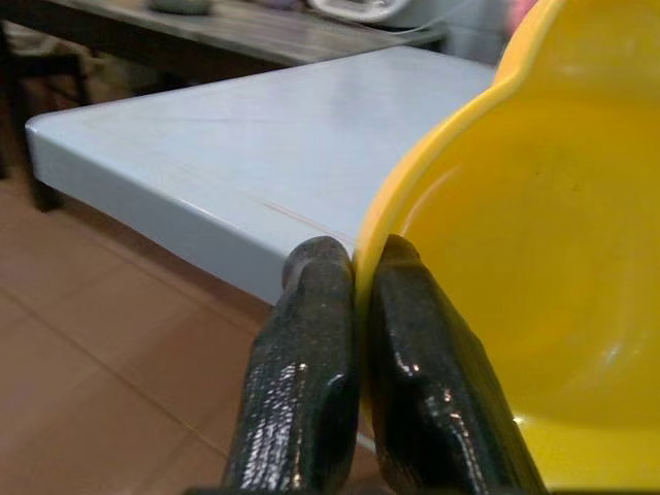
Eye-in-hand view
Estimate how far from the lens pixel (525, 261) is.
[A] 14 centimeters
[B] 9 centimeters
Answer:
A
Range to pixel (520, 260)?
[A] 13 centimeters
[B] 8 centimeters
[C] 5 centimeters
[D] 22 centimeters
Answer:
A
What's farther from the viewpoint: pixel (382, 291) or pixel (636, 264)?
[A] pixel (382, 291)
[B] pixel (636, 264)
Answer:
B
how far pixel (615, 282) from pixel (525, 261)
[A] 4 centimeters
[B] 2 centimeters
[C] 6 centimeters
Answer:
A
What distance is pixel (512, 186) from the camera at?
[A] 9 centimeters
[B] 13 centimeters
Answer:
B
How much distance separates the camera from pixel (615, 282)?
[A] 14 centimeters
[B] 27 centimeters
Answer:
A
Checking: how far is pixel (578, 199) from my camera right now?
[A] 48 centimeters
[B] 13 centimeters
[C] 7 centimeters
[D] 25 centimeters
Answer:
B
